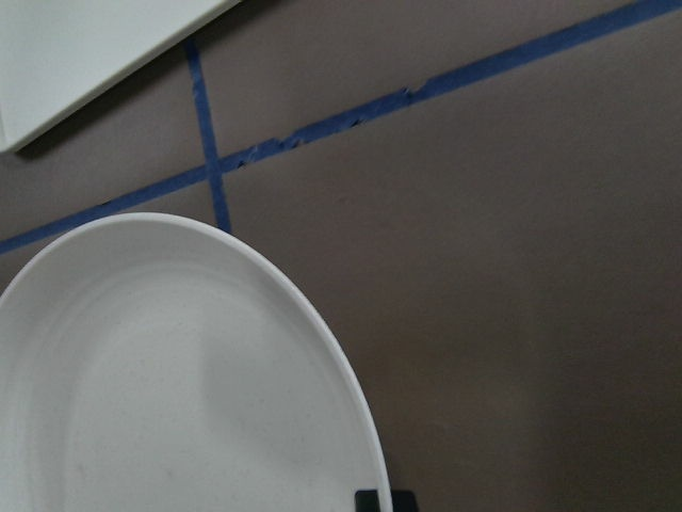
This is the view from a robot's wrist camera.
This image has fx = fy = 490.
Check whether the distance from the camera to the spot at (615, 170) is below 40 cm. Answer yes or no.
Yes.
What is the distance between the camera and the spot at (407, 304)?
23.9 cm.
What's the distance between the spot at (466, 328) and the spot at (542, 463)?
6.5 cm.
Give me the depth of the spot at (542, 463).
21.3 cm.
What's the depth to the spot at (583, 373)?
20.8 cm.
